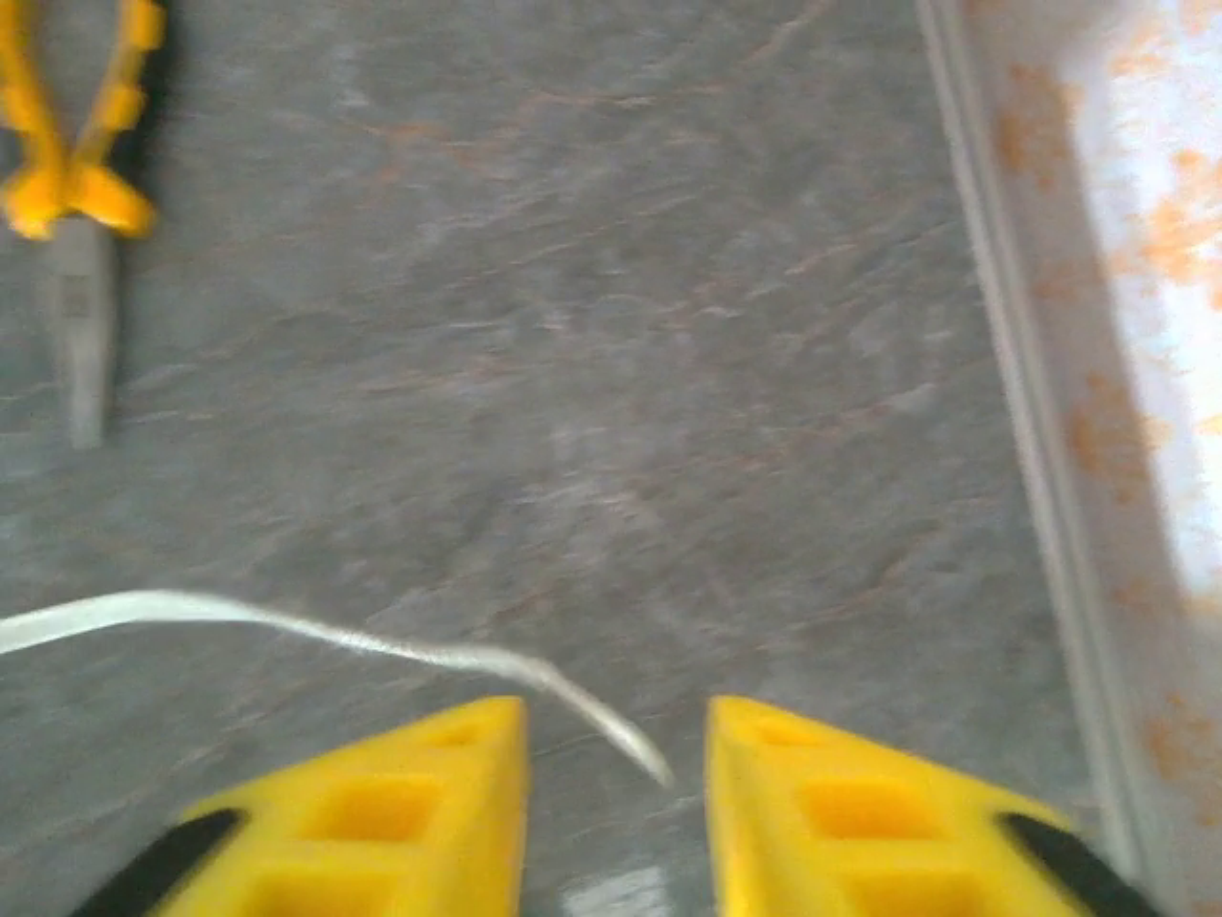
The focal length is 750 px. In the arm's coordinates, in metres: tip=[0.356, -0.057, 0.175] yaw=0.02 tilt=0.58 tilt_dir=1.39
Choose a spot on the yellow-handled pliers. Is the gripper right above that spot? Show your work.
Yellow-handled pliers: pixel (69, 199)
Spot straight below the gripper: (556, 611)
Error right in the image ≈ -0.149 m
Error up in the image ≈ 0.125 m
Image right, in the arm's axes = (cos(yaw), sin(yaw)) = (cos(0.02), sin(0.02)) = (1.000, 0.020)
Image up, in the arm's axes = (-sin(yaw), cos(yaw)) = (-0.020, 1.000)
Move = error right · image right + error up · image up = -0.149 · (1.000, 0.020) + 0.125 · (-0.020, 1.000) = (-0.151, 0.122) m
Target = tip + move = (0.356, -0.057) + (-0.151, 0.122) = (0.205, 0.065) m
Length of the move = √((-0.151)² + 0.122²) = 0.194 m
Lined up (within 0.02 m)? 0.194 ≥ 0.02, so no
